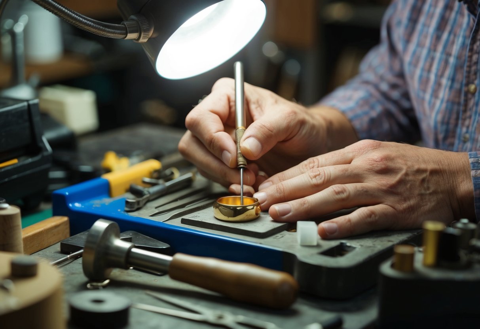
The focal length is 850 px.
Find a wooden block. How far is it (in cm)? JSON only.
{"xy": [45, 233], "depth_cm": 72.3}
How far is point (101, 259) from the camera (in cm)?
63.5
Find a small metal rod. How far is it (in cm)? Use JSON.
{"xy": [239, 120], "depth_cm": 78.4}
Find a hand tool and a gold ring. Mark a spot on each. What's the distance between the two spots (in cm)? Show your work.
Hand tool: pixel (187, 269), depth ≈ 61.4 cm
Gold ring: pixel (236, 208), depth ≈ 69.1 cm
Gap in the image plane ≈ 5.3 cm
Depth gap = 69.1 − 61.4 = 7.7 cm
Total distance = √(gap in the image plane² + depth gap²) = √(5.3² + 7.7²) = 9.3 cm
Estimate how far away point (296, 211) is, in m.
0.697
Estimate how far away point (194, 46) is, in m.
0.742
